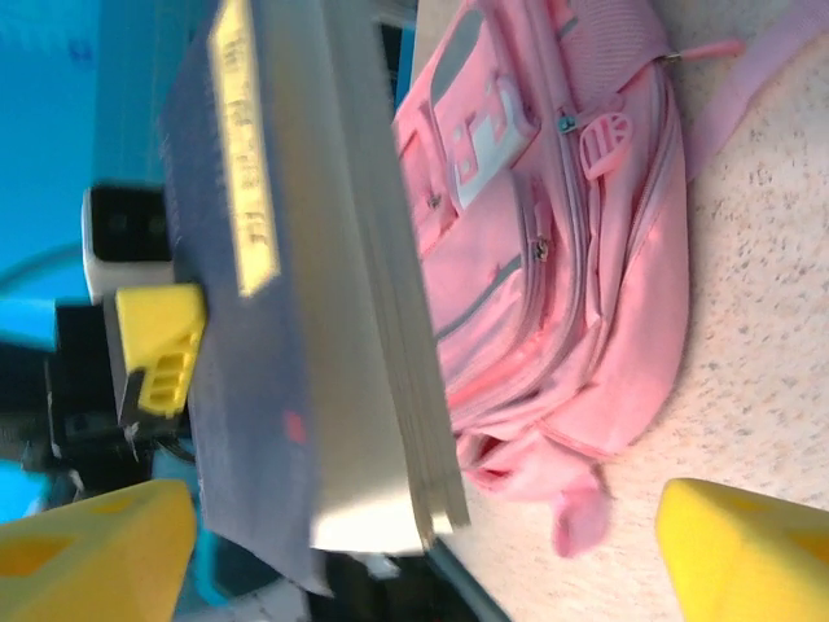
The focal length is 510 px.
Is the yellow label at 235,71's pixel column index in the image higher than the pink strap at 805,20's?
No.
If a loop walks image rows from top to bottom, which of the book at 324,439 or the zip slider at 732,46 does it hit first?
The zip slider.
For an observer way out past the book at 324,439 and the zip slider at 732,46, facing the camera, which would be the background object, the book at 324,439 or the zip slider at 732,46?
The book.
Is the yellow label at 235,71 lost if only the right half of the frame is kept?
Yes.
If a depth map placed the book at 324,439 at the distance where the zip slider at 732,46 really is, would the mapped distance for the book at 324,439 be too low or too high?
Too high.
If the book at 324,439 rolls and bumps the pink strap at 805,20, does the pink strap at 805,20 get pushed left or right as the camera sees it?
Right.
